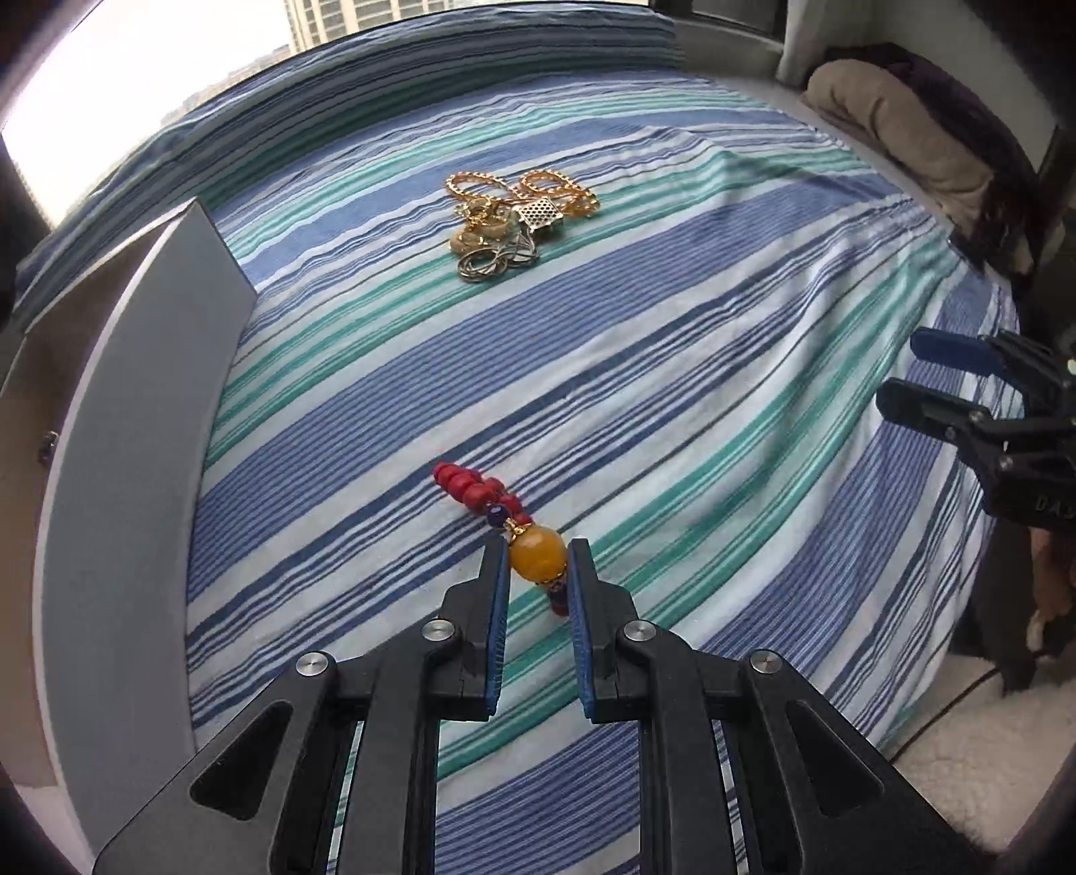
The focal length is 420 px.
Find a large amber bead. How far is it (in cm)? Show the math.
Pixel: (536, 554)
Edge pixels: (529, 580), (548, 528)
Apparent size = √((548 − 529)² + (580 − 528)²) = 55 px
Physical size ≈ 1.7 cm
Distance = focal length × physical size ÷ apparent size = 420 × 1.7 ÷ 55 = 13.0 cm
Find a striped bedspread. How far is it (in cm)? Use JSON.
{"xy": [670, 387], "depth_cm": 20.4}
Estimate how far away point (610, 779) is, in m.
0.127
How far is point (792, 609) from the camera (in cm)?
15.2
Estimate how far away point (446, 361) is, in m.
0.216
